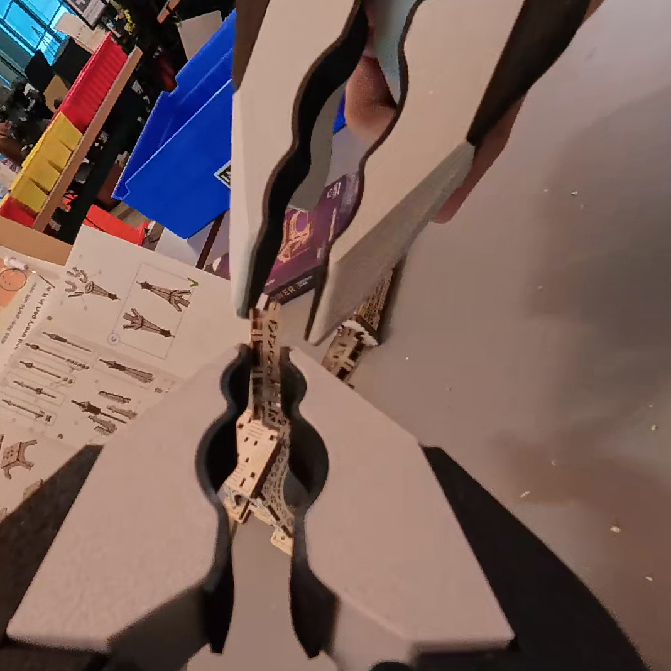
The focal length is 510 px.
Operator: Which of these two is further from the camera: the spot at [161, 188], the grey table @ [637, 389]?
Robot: Between the spot at [161, 188] and the grey table @ [637, 389], the greater distance from the camera belongs to the spot at [161, 188].
